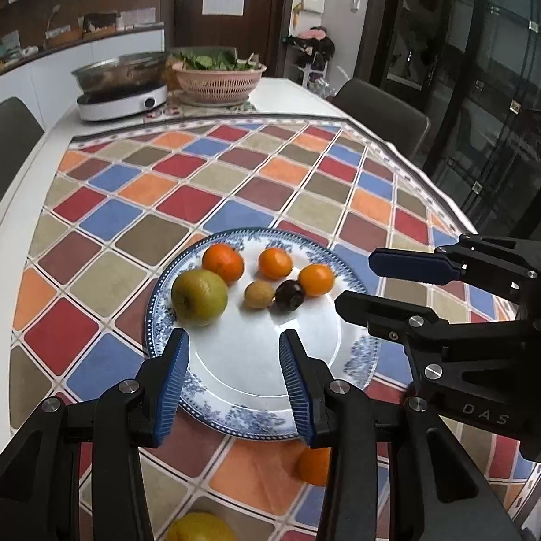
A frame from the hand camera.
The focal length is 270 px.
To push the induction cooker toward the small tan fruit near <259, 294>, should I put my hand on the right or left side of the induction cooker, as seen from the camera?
Left.
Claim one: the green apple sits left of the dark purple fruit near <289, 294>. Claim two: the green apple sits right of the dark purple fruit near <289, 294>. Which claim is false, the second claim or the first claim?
The second claim.
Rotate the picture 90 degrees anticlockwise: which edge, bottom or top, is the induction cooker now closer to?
Bottom.
